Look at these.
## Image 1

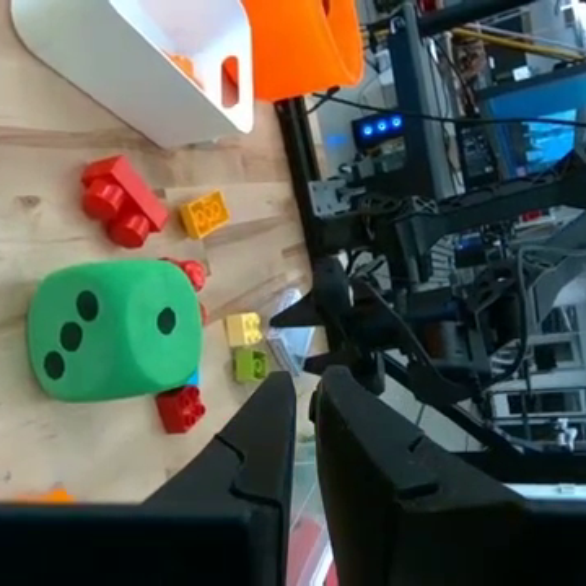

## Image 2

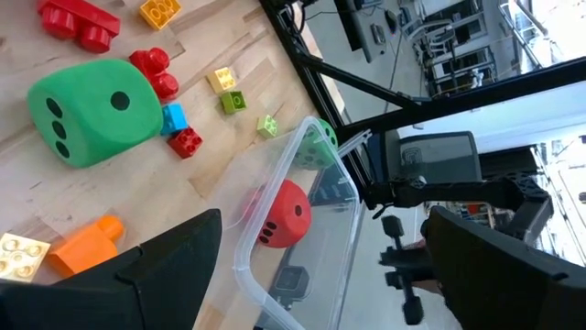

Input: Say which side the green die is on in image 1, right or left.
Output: left
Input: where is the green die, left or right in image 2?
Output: left
